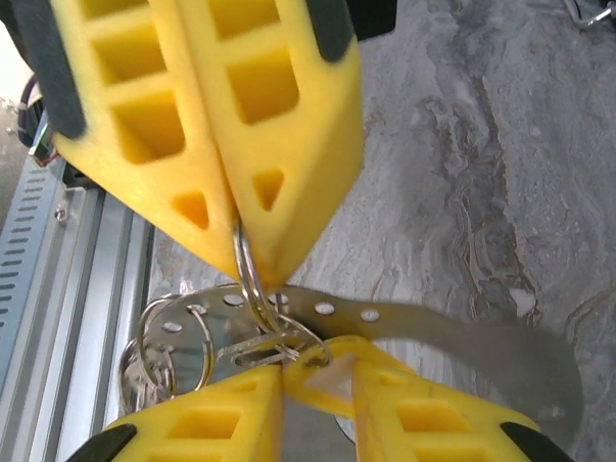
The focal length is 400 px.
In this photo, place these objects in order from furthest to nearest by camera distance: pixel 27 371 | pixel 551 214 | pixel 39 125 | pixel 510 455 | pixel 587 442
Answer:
pixel 39 125 → pixel 551 214 → pixel 27 371 → pixel 587 442 → pixel 510 455

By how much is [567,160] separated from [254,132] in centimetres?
39.3

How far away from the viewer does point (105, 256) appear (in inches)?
13.50

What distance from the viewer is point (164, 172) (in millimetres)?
63

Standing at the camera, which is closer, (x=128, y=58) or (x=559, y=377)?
(x=128, y=58)

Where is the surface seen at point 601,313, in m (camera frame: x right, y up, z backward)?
(0.220, -0.062, -0.293)

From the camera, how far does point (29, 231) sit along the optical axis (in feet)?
1.173

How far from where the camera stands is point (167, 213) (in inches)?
2.53

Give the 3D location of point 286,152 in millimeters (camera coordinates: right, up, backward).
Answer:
(-3, 12, -62)

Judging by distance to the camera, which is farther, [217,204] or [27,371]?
[27,371]

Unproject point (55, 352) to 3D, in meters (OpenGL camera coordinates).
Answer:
(-0.192, -0.092, -0.304)

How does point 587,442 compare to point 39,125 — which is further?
point 39,125

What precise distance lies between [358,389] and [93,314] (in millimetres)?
299

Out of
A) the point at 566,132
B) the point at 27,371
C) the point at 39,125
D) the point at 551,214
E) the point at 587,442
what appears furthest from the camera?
the point at 39,125

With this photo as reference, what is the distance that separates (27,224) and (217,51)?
0.386 m

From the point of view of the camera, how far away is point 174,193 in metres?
0.063

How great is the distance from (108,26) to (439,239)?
0.306 meters

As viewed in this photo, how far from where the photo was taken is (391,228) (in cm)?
33.9

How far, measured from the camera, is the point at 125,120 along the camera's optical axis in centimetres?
6.5

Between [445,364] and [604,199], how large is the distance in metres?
0.209

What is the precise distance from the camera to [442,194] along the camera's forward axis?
1.157 ft

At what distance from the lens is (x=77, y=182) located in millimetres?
374
